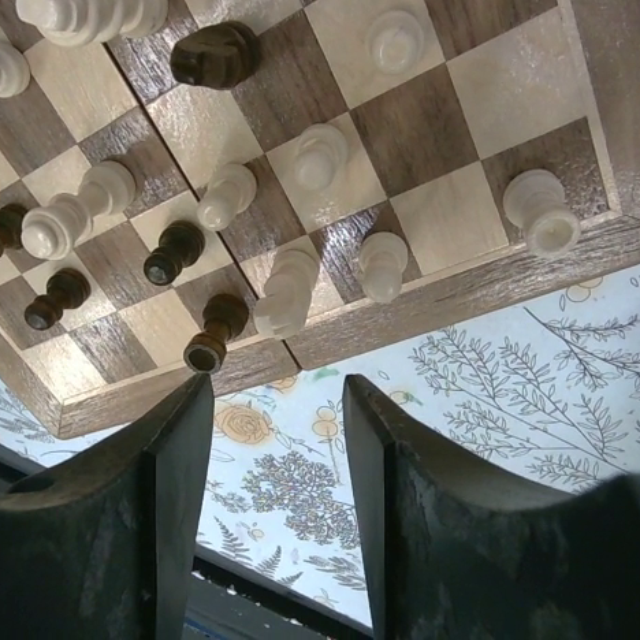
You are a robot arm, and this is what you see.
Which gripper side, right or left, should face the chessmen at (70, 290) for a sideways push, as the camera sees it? Left.
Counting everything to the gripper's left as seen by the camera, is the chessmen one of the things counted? Yes.
